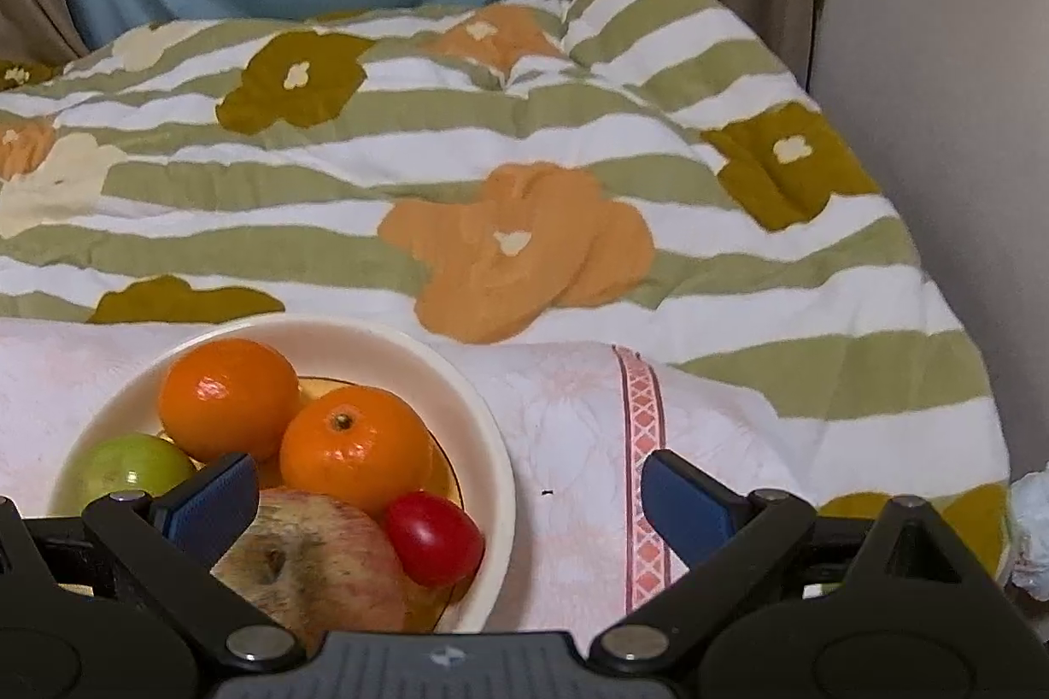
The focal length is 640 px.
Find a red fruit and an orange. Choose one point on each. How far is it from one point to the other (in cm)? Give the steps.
Red fruit: at (437, 543), depth ≈ 20.0 cm
Orange: at (357, 446), depth ≈ 22.2 cm
Difference across the image ≈ 4.0 cm
Depth difference = 22.2 − 20.0 = 2.2 cm
Straight-line distance = √(difference across the image² + depth difference²) = √(4.0² + 2.2²) = 4.6 cm
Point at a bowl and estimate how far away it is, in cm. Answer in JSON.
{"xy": [324, 349], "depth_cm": 29.1}
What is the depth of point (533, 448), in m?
0.268
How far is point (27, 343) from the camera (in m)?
0.352
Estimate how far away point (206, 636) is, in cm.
5.8
